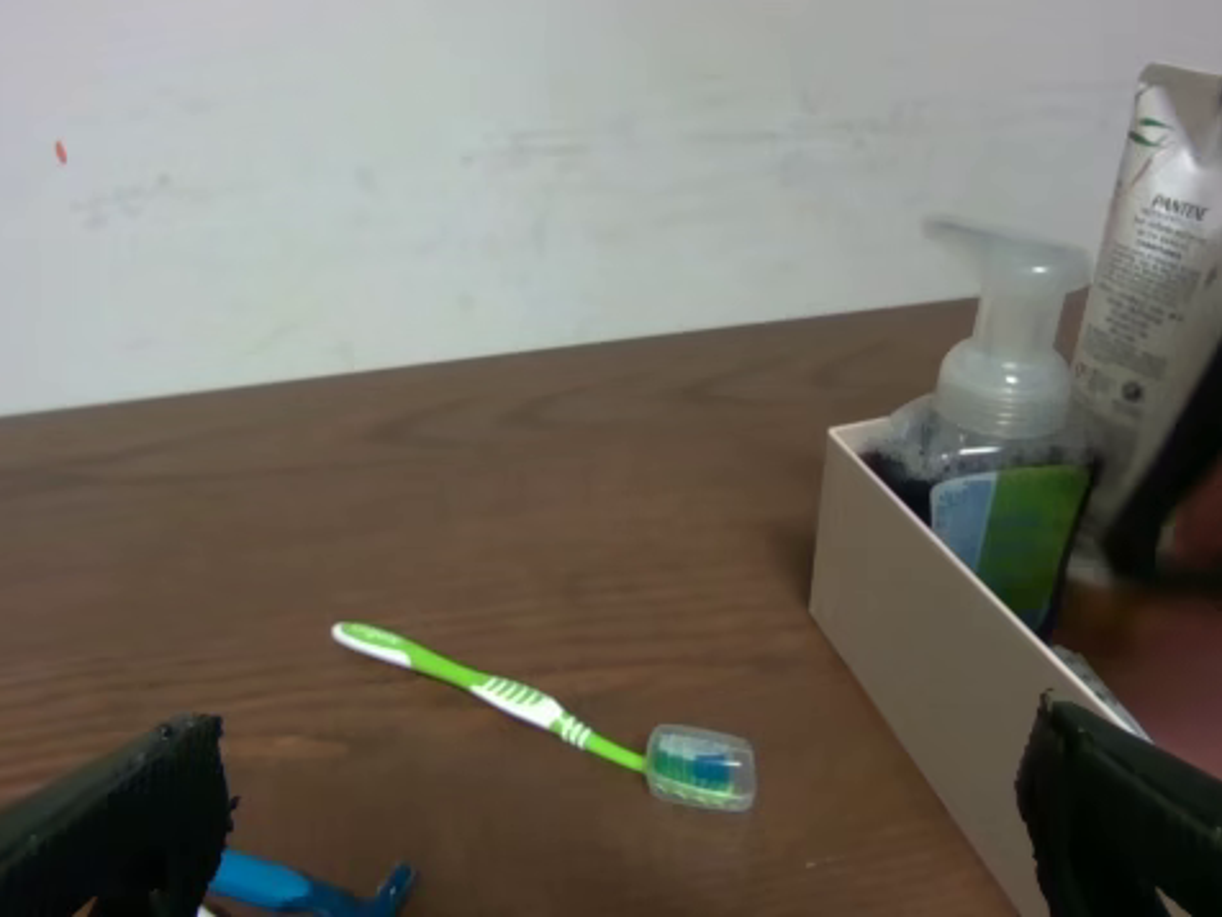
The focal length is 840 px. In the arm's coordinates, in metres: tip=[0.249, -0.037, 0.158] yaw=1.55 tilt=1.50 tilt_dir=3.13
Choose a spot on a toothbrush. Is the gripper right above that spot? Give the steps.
Toothbrush: at (694, 764)
Spot straight below the gripper: below the image
Gap right in the image ≈ 0.026 m
Gap up in the image ≈ 0.123 m
Image right, in the arm's axes = (cos(yaw), sin(yaw)) = (cos(1.55), sin(1.55)) = (0.021, 1.000)
Image up, in the arm's axes = (-sin(yaw), cos(yaw)) = (-1.000, 0.021)
Move = gap right × image right + gap up × image up = 0.026 × (0.021, 1.000) + 0.123 × (-1.000, 0.021) = (-0.122, 0.029) m
New position = tip + move = (0.249, -0.037) + (-0.122, 0.029) = (0.127, -0.008) m
Length of the move = √((-0.122)² + 0.029²) = 0.125 m
Lined up (within 0.02 m)? 0.125 ≥ 0.02, so no
